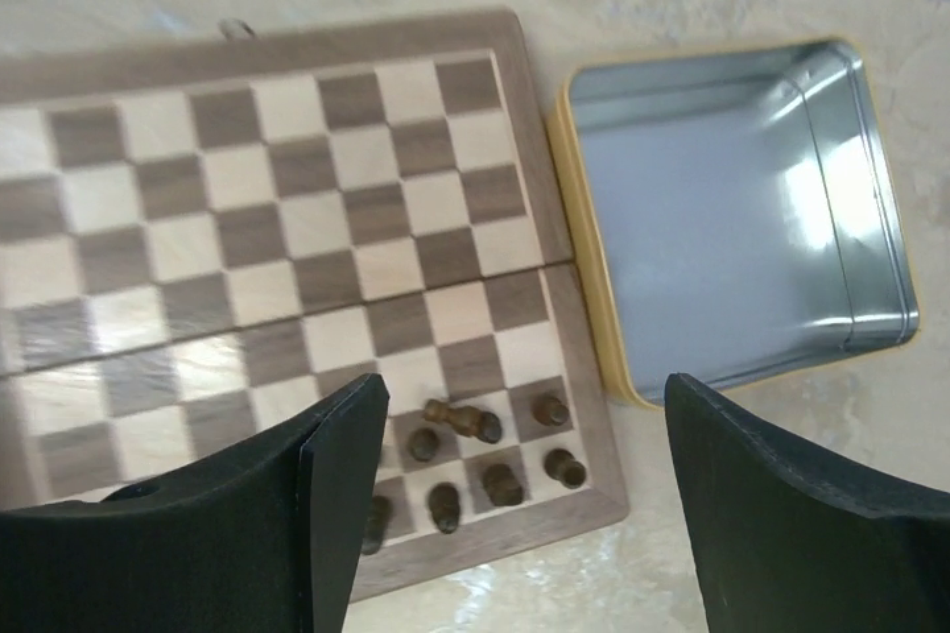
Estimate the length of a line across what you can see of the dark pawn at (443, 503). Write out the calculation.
True size ≈ 2.4 cm
Edge pixels: (443, 483), (443, 533)
Size in the image = 533 − 483 = 50 px
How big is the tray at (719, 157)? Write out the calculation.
True size ≈ 19.4 cm
Edge pixels: (696, 51), (767, 376)
Size in the image = √((767 − 696)² + (376 − 51)²) = 333 px
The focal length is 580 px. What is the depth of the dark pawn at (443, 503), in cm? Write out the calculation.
Depth = focal length × true size ÷ size in the image = 580 × 2.4 ÷ 50 = 27.8 cm
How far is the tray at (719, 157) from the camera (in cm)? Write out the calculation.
Depth = focal length × true size ÷ size in the image = 580 × 19.4 ÷ 333 = 33.8 cm
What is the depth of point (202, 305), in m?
0.272
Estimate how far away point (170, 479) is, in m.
0.081
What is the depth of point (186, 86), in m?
0.277
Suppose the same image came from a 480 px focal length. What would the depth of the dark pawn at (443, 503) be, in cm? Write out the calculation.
Depth = focal length × true size ÷ size in the image = 480 × 2.4 ÷ 50 = 23.0 cm
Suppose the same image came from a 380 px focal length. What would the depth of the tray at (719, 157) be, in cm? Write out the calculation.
Depth = focal length × true size ÷ size in the image = 380 × 19.4 ÷ 333 = 22.1 cm
